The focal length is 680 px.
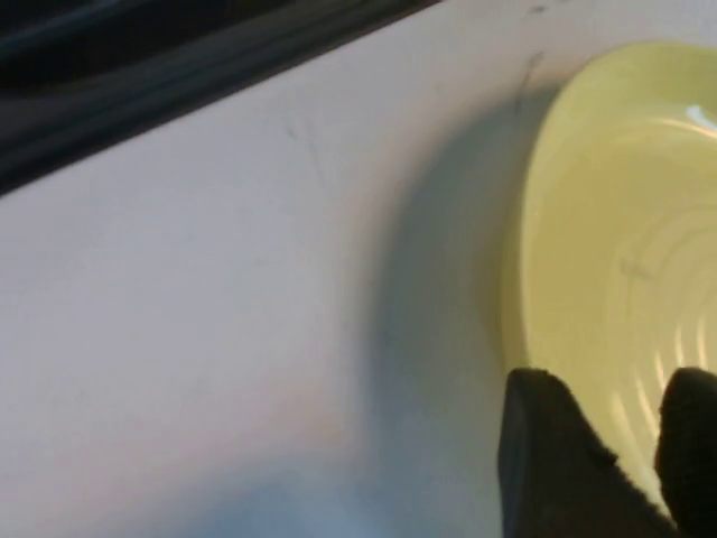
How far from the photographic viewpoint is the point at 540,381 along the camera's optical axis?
4.47 inches

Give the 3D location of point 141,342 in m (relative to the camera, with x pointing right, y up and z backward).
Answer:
(-0.043, -0.013, -0.136)

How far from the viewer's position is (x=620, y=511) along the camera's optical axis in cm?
7.9

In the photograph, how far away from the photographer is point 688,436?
0.335 ft

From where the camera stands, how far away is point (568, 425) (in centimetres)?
9.8

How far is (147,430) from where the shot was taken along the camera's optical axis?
5.16 inches

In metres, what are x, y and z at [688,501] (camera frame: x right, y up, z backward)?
(0.049, -0.034, -0.103)

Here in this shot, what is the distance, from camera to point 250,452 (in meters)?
0.14

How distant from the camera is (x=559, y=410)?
0.10 m

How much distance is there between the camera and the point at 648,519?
0.08 metres

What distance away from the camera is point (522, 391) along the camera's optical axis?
11.5 centimetres
